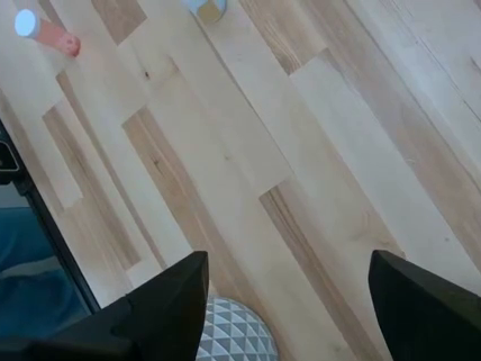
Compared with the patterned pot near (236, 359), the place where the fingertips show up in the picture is higher.
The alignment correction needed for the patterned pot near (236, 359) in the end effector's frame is 3 centimeters to the left and 15 centimeters down.
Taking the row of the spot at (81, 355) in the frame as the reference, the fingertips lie above it.
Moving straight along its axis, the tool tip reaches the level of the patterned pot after 12 centimeters.
